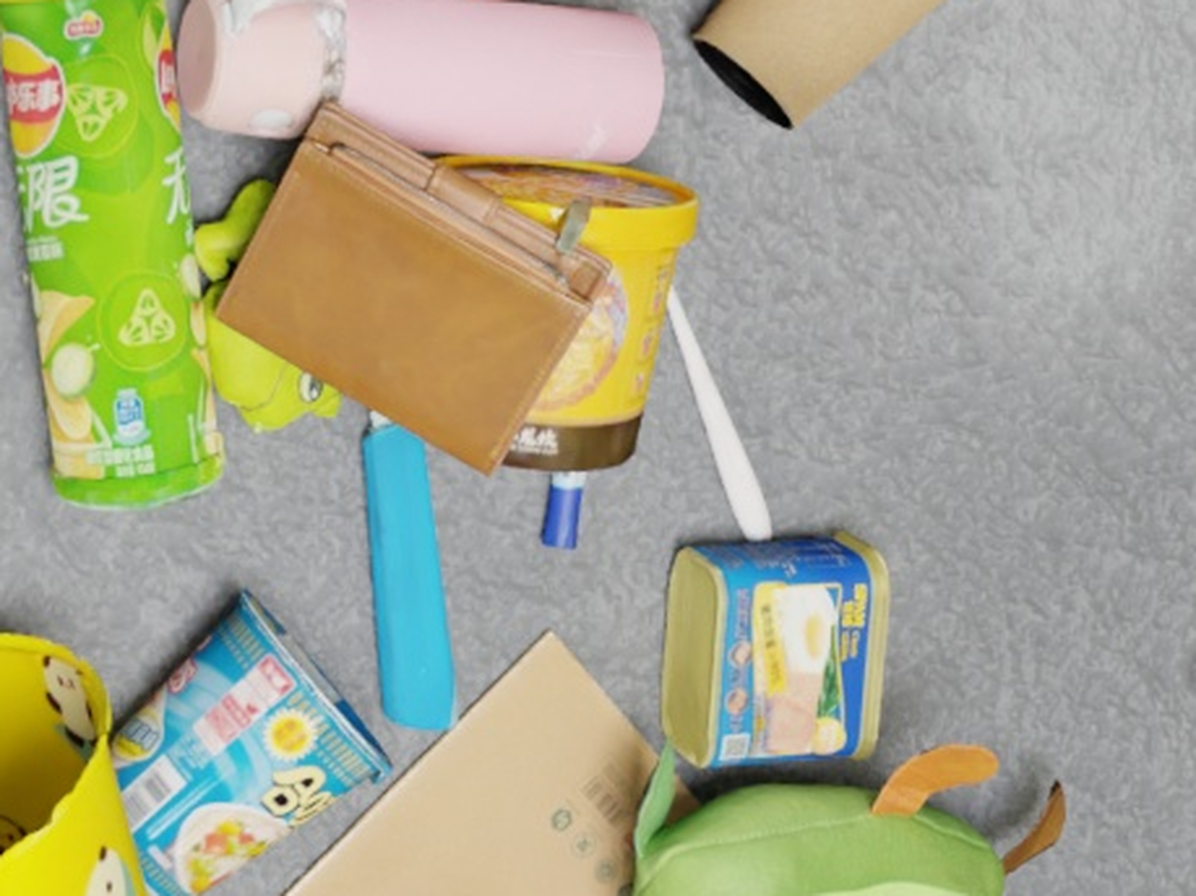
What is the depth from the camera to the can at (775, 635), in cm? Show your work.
Opposite edges: (775, 535), (775, 763)
Physical size across the line of sight ≈ 10.3 cm
Apparent size = 763 − 535 = 228 px
Focal length ≈ 2390 px
Depth = focal length × physical size / apparent size = 2390 × 10.3 / 228 = 108.0 cm
